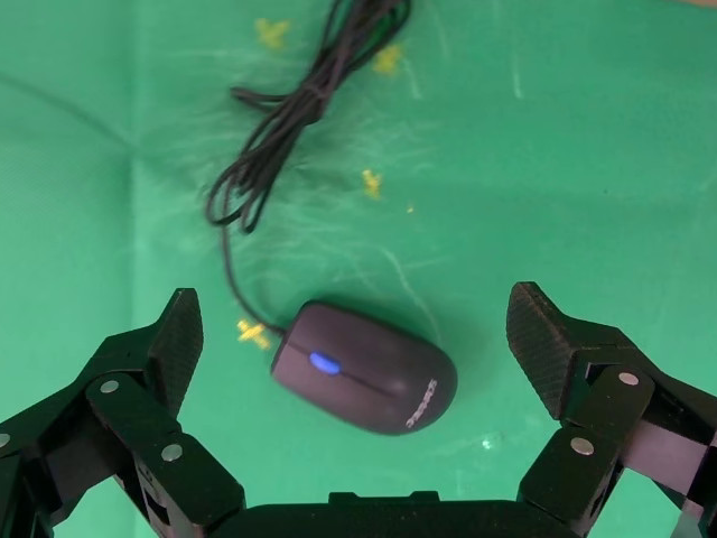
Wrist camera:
Give me the range from the camera to the spot at x=353, y=216. Use inches.

10.2

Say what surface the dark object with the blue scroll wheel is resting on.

It is resting on a green surface with a few yellow marks.

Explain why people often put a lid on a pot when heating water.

A lid keeps the heat in, so the water boils faster.

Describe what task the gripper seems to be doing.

The open gripper seems to be getting ready to grasp a computer mouse.

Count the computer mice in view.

One computer mouse.

